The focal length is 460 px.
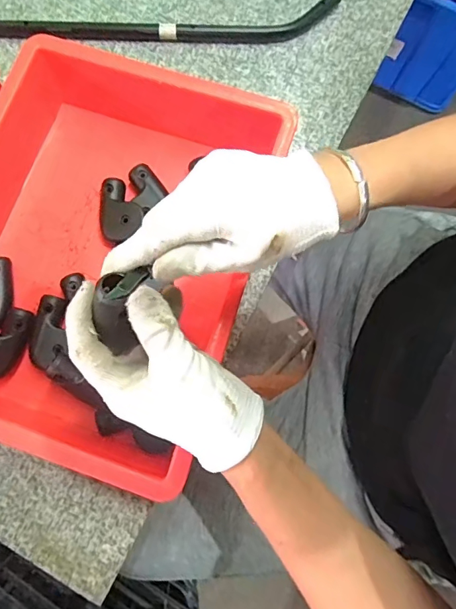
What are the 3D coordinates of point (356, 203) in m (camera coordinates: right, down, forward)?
(0.077, -0.062, 0.282)

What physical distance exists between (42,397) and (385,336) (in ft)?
1.08

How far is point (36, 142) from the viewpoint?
1.468ft

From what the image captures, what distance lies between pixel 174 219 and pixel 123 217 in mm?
182

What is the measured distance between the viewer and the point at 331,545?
289mm

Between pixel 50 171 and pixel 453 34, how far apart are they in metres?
1.06

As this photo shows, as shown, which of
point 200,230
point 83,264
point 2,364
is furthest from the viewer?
point 83,264

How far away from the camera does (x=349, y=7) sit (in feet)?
1.71

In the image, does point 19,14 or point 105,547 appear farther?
point 19,14

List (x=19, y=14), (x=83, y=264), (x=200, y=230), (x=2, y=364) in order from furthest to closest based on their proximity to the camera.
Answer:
1. (x=19, y=14)
2. (x=83, y=264)
3. (x=2, y=364)
4. (x=200, y=230)

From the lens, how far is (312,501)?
0.29 meters

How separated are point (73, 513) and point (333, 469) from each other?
0.25 metres

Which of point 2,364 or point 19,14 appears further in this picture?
point 19,14

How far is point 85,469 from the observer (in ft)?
1.11

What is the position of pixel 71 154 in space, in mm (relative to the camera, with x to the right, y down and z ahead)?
(-166, -160, 463)

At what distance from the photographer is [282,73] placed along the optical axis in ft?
1.67

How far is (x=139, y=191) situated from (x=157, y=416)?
0.25 metres

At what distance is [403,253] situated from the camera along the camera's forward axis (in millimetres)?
525

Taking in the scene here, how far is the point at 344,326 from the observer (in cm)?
55.2

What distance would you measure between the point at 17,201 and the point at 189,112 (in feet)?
0.65

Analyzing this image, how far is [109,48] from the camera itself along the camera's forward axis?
1.625 feet

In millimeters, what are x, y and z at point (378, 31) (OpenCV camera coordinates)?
(173, -315, 520)

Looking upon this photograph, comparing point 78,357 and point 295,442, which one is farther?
point 295,442
